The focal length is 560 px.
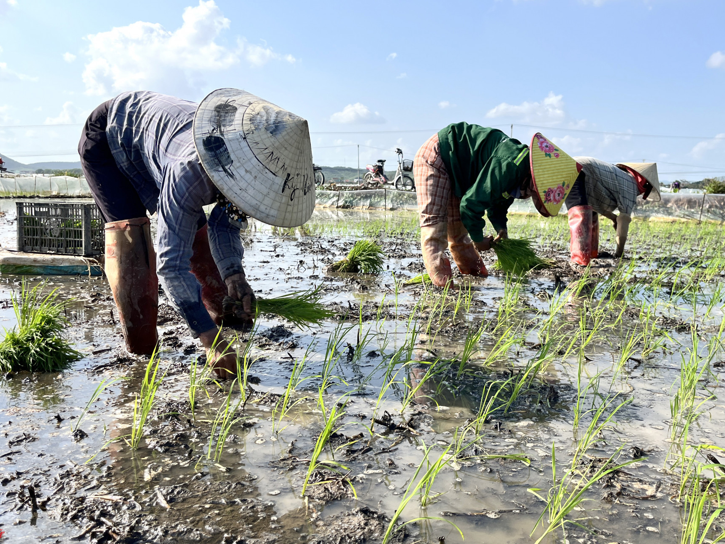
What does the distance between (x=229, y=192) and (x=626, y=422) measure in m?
1.66

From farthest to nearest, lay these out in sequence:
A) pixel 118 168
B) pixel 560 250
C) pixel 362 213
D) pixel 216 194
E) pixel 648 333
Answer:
pixel 362 213
pixel 560 250
pixel 648 333
pixel 118 168
pixel 216 194

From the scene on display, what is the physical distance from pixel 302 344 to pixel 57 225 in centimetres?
309

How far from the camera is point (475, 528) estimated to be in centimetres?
140

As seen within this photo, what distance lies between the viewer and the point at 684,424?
6.55ft

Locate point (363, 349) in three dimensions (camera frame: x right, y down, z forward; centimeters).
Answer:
(1, 40, 291)

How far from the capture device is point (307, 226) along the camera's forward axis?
1004 cm

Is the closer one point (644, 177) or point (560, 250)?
point (644, 177)

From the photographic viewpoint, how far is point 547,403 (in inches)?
86.7

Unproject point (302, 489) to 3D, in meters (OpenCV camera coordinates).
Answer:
(-0.17, 0.60, 1.56)

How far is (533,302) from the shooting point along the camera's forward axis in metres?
4.06

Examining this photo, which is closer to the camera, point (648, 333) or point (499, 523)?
point (499, 523)

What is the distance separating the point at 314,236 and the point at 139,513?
281 inches

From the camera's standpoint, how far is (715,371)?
8.43 ft

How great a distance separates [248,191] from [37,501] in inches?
43.9

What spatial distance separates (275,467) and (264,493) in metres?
0.14

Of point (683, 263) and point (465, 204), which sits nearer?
point (465, 204)

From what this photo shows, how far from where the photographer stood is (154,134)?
2.30 meters

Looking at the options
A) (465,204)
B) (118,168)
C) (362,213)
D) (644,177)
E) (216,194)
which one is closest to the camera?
(216,194)

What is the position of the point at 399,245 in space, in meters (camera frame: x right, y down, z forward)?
(0.51, -0.37, 7.66)

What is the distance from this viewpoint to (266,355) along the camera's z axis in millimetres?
2779

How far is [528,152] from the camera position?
3.75 meters

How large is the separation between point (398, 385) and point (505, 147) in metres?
2.09
